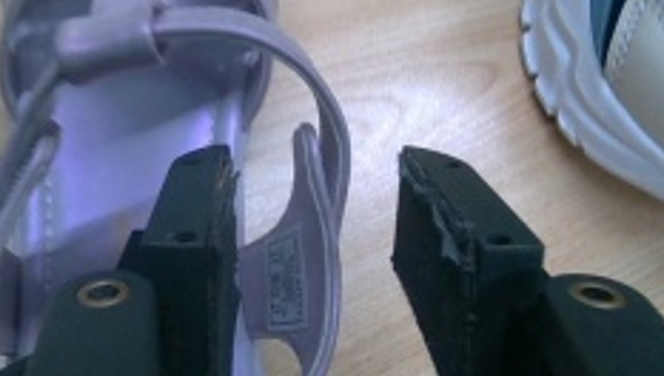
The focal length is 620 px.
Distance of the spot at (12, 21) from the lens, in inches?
Estimated at 5.0 in.

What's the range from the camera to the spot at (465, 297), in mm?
Maybe 82 mm.

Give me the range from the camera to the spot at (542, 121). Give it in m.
It's 0.200 m away.

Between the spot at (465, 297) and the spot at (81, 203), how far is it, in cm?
My estimate is 8.9 cm.

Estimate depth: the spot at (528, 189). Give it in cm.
Depth: 18.8 cm.

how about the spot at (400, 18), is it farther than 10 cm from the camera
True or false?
True

